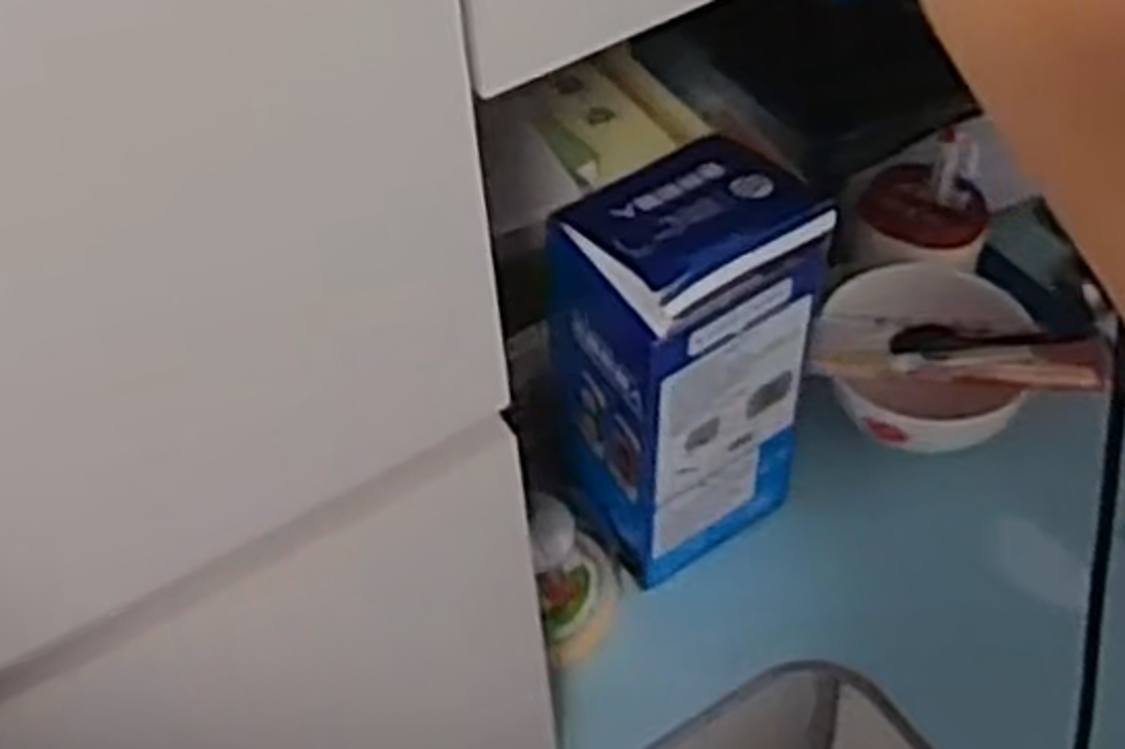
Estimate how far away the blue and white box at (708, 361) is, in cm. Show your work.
Edge pixels: (680, 147), (677, 572)
Actual size ≈ 24.7 cm
Size in pixels = sqrt((680 - 677)^2 + (572 - 147)^2) = 425 px
Focal length ≈ 1420 px
Depth = focal length * actual size / size in pixels = 1420 * 24.7 / 425 = 82.5 cm
